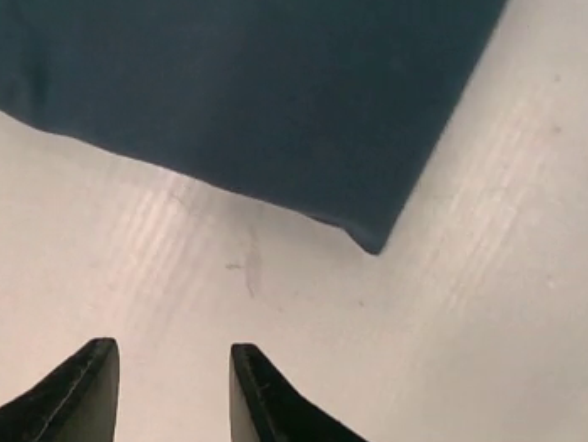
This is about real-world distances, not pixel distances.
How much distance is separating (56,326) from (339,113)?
0.15 metres

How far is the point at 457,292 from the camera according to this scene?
0.27 meters

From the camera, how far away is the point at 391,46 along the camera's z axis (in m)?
0.24

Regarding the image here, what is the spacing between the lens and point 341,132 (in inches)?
9.46

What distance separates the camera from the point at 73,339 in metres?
0.27

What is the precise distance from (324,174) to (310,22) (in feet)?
0.17

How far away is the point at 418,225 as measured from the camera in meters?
0.26

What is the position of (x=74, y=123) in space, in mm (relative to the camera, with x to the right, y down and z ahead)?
(-81, -36, 238)

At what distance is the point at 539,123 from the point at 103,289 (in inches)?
6.99

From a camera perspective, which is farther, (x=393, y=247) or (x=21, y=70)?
(x=393, y=247)

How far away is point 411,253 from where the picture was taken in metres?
0.26

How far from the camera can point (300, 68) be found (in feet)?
0.79

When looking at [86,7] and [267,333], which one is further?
[267,333]

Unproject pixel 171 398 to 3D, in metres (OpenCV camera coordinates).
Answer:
(-0.053, 0.077, 0.278)

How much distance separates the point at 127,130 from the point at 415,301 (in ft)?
0.43

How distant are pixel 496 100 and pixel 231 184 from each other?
99mm

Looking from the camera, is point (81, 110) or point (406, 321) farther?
point (406, 321)

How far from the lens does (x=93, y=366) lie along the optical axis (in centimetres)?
12.2

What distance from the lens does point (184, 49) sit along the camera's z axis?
237 millimetres

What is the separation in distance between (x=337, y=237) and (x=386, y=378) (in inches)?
2.53

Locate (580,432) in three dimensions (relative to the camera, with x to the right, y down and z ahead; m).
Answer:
(0.117, 0.087, 0.282)

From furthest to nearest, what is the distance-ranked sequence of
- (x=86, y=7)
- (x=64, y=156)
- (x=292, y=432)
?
(x=64, y=156)
(x=86, y=7)
(x=292, y=432)

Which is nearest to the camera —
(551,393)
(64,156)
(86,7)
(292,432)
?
(292,432)
